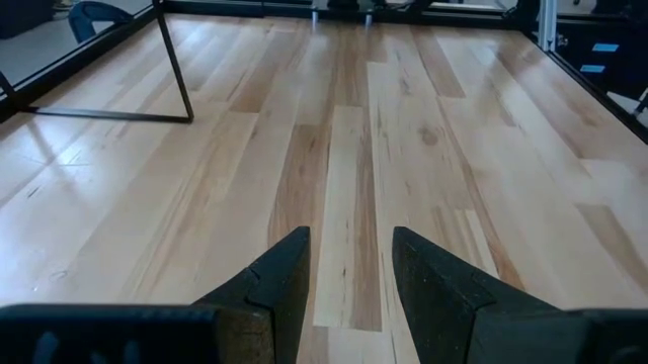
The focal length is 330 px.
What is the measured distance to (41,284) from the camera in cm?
22.3

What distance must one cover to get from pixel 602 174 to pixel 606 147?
0.061m

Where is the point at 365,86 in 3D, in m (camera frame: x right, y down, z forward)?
(0.054, -0.137, 0.456)

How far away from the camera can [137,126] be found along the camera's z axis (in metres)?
0.365

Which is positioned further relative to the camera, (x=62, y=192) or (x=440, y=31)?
(x=440, y=31)

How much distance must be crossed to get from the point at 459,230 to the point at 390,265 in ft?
0.236

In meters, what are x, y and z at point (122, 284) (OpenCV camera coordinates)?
(-0.142, 0.069, 0.226)

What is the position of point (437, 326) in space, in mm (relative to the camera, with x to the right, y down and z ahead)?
(25, 32, 74)

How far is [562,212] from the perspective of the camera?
28.9 cm

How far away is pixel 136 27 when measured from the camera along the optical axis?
588 mm

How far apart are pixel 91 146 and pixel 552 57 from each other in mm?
698

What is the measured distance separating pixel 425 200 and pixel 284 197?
127 mm

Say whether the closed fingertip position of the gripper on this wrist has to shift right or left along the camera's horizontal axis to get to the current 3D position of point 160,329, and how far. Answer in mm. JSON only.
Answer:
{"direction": "left", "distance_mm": 28}

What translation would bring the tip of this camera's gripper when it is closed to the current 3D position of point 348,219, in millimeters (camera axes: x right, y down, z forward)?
(9, 10, 167)

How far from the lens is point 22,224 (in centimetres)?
25.9

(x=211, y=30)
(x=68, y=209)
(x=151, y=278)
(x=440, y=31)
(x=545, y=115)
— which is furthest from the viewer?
(x=440, y=31)

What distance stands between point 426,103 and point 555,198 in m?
0.191

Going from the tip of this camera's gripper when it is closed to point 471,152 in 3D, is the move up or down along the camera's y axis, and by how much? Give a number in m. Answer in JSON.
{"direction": "up", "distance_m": 0.054}

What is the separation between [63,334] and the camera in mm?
34

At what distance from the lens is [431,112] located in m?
0.410

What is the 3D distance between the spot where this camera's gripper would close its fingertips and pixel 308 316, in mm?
126

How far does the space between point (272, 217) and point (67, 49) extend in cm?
44.9

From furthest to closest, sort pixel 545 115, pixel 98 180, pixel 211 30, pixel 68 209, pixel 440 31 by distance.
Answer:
1. pixel 440 31
2. pixel 211 30
3. pixel 545 115
4. pixel 98 180
5. pixel 68 209

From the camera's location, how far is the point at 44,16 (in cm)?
311.9

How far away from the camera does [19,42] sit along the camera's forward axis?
258.2 centimetres

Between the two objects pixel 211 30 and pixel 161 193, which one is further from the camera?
pixel 211 30

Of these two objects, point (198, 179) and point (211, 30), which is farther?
point (211, 30)
